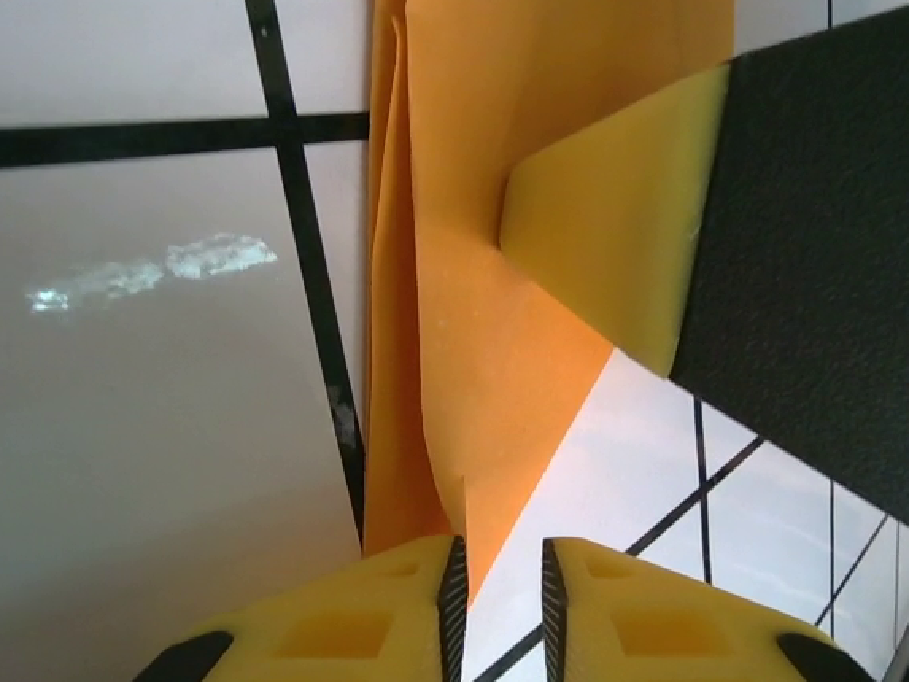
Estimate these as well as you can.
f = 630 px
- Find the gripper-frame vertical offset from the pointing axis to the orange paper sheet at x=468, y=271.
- up by 0.036 m
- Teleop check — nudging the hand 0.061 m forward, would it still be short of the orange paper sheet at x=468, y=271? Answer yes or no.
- no
